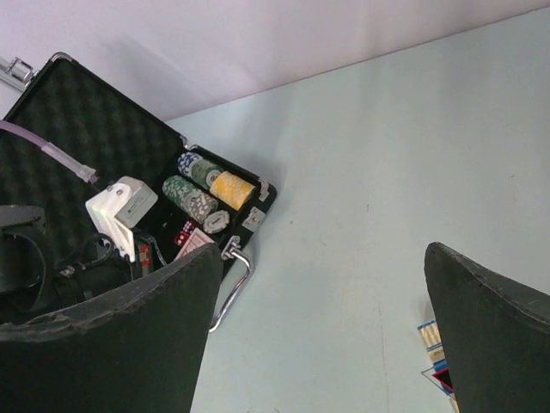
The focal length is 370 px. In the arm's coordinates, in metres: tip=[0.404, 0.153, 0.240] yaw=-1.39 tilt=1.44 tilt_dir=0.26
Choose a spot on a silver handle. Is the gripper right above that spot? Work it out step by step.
Silver handle: at (232, 253)
Spot straight below the gripper: (456, 343)
Error right in the image ≈ -0.248 m
Error up in the image ≈ 0.128 m
Image right, in the arm's axes = (cos(yaw), sin(yaw)) = (cos(-1.39), sin(-1.39)) = (0.180, -0.984)
Image up, in the arm's axes = (-sin(yaw), cos(yaw)) = (0.984, 0.180)
Move = error right × image right + error up × image up = -0.248 × (0.180, -0.984) + 0.128 × (0.984, 0.180) = (0.081, 0.267) m
Target = tip + move = (0.404, 0.153) + (0.081, 0.267) = (0.485, 0.420) m
Distance to move = √(0.081² + 0.267²) = 0.279 m
Lined up (within 0.02 m)? 0.279 ≥ 0.02, so no
